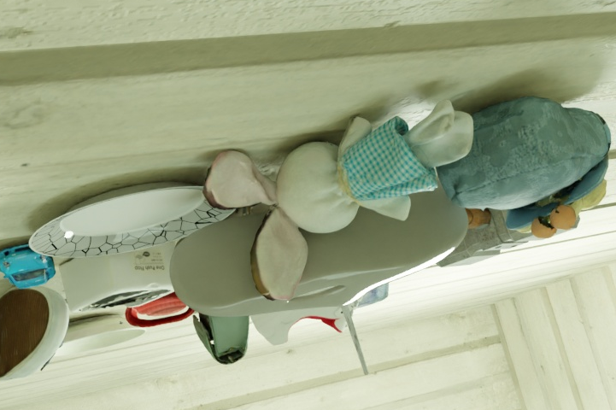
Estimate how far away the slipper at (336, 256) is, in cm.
70.9
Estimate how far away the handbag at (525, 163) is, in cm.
68.2
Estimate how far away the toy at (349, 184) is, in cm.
62.7
